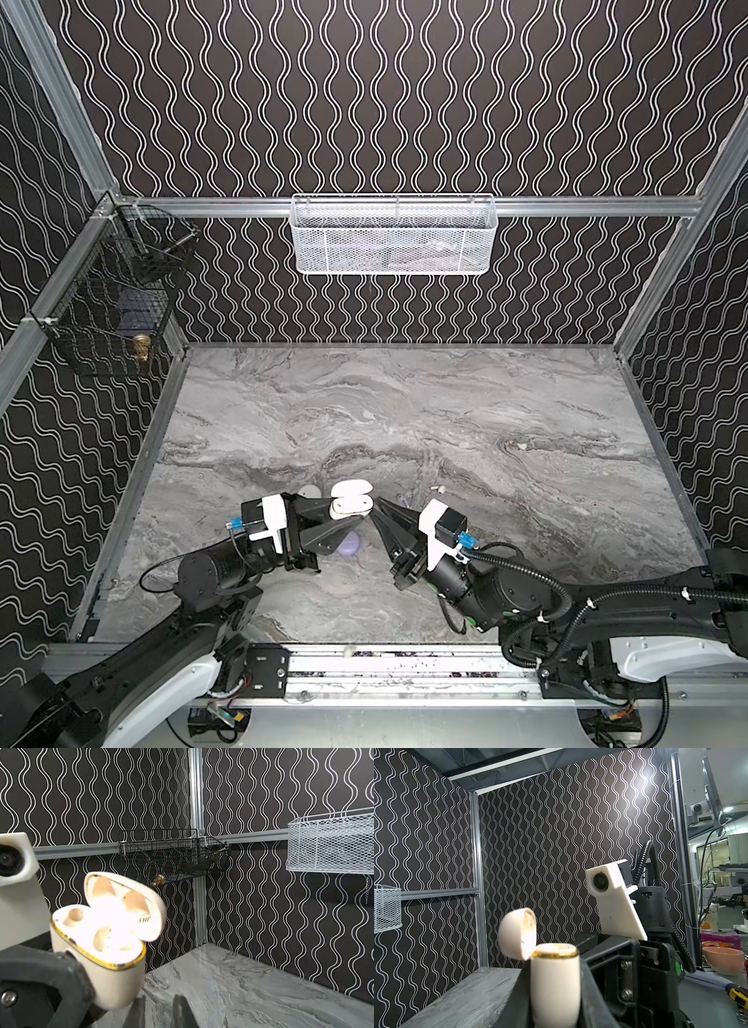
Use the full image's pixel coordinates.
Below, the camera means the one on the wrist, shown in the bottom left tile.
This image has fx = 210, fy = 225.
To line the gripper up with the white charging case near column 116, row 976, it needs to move 1.6 centimetres to the left.
